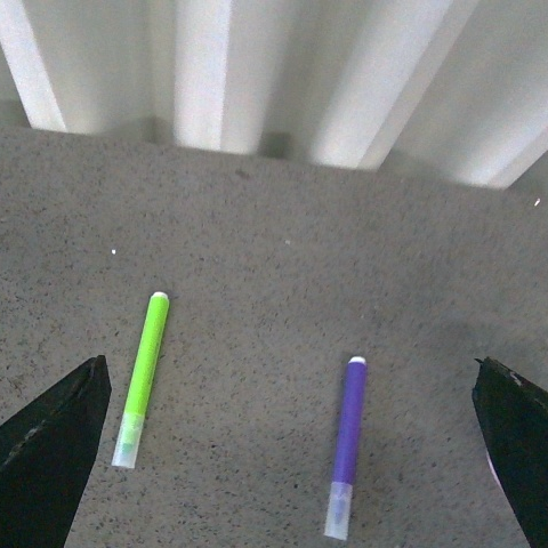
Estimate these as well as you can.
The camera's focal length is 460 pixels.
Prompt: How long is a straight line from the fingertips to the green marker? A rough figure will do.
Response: 0.26 metres

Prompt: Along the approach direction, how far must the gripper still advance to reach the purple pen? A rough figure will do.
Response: 0.16 metres

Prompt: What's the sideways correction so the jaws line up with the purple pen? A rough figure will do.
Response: right by 0.07 metres

